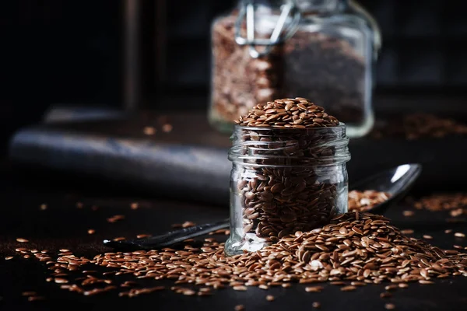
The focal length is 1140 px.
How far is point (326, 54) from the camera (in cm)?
58.7
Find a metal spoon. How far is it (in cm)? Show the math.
Pixel: (374, 182)
Opposite edges: (106, 245), (419, 175)
Span in pixels = √((419 − 106)² + (245 − 175)²) = 321 px
Actual span ≈ 14.1 cm
Distance from the camera = focal length × actual span ÷ span in pixels = 1140 × 14.1 ÷ 321 = 50.1 cm
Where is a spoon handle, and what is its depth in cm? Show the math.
Pixel: (169, 237)
Opposite edges: (103, 243), (228, 225)
Span in pixels = √((228 − 103)² + (243 − 225)²) = 126 px
Actual span ≈ 4.9 cm
Distance from the camera = focal length × actual span ÷ span in pixels = 1140 × 4.9 ÷ 126 = 44.3 cm
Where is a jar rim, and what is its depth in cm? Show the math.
Pixel: (290, 129)
Opposite edges: (234, 128), (345, 127)
Span in pixels = √((345 − 234)² + (128 − 127)²) = 111 px
Actual span ≈ 4.2 cm
Distance from the camera = focal length × actual span ÷ span in pixels = 1140 × 4.2 ÷ 111 = 43.1 cm
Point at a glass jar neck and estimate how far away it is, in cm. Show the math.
Pixel: (289, 145)
Opposite edges: (232, 145), (347, 147)
Span in pixels = √((347 − 232)² + (147 − 145)²) = 115 px
Actual span ≈ 4.3 cm
Distance from the camera = focal length × actual span ÷ span in pixels = 1140 × 4.3 ÷ 115 = 42.6 cm
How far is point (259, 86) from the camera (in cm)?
58.4
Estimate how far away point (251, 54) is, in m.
0.567
